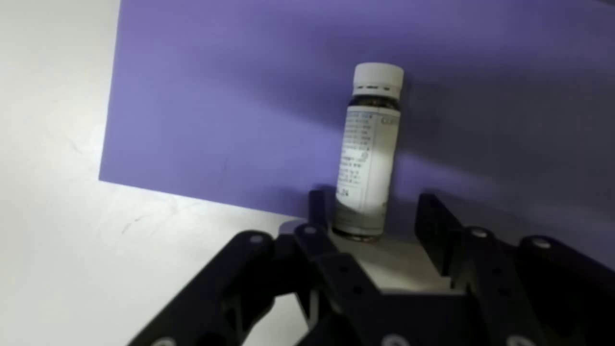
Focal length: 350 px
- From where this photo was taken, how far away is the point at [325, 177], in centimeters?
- 17.9 centimeters, roughly.
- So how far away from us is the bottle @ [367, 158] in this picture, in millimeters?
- Roughly 162 millimeters from the viewpoint.
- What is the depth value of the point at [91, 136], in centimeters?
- Looks like 17.2 centimeters.
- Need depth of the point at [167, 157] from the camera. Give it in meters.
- Around 0.174 meters.
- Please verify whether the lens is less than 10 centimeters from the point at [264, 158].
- no
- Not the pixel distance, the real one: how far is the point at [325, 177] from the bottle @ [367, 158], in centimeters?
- The distance is about 2.7 centimeters.
